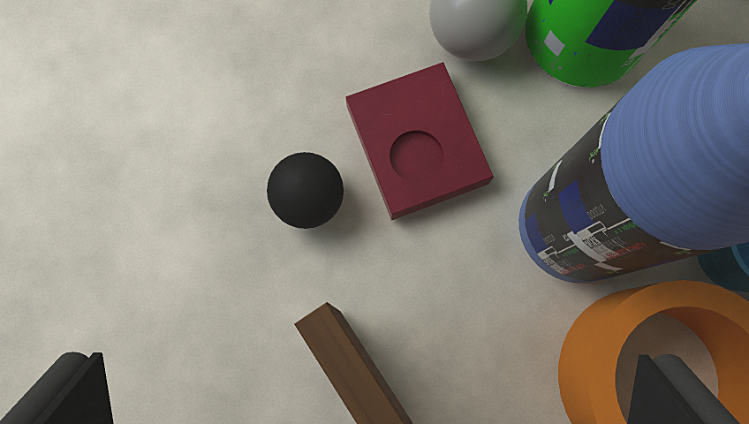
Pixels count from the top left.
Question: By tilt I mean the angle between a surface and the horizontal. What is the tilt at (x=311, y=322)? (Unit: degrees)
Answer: 0 deg.

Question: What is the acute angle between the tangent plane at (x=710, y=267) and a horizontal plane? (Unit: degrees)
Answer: 82 deg.

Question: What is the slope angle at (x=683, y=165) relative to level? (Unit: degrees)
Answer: 64 deg.

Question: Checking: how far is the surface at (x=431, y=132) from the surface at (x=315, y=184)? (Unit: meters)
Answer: 0.08 m.

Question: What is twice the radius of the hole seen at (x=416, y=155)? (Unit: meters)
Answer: 0.03 m.

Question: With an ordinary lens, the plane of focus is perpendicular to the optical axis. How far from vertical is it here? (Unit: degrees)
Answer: 78 deg.

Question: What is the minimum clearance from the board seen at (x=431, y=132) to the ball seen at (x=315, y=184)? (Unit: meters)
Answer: 0.02 m.

